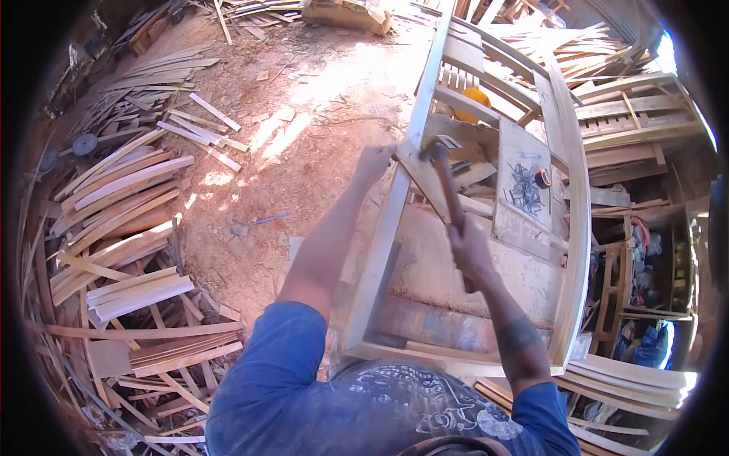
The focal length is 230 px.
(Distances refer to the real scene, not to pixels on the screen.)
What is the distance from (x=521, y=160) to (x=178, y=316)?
1991 millimetres

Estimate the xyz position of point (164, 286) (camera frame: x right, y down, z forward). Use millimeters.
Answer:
(-1075, 265, 830)

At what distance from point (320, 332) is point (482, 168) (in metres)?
1.088

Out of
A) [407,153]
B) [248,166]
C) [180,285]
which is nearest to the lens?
[407,153]

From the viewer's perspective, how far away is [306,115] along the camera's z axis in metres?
1.483

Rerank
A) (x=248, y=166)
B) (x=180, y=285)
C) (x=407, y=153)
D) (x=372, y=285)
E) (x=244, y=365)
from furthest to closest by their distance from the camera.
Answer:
(x=248, y=166) → (x=180, y=285) → (x=407, y=153) → (x=372, y=285) → (x=244, y=365)

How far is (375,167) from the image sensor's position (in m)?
0.461

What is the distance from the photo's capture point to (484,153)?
1050 mm

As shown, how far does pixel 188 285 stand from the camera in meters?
1.025

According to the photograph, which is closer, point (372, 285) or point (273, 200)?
point (372, 285)

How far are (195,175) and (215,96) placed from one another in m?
0.778

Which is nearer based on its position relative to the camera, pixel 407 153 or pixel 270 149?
pixel 407 153

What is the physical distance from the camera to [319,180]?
56.29 inches

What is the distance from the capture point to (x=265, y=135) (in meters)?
1.380

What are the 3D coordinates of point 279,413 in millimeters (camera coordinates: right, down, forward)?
(-77, 149, 141)

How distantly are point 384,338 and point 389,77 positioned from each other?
6.466 feet

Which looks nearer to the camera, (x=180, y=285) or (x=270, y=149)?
(x=180, y=285)

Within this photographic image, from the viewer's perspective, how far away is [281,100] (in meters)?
1.469

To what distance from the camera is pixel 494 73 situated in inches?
75.06

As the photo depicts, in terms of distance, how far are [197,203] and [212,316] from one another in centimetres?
72.4

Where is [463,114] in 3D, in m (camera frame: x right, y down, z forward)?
(0.512, -0.669, 1.105)

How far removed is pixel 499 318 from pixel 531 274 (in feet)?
1.482

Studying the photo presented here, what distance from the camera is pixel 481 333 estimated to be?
0.573 m
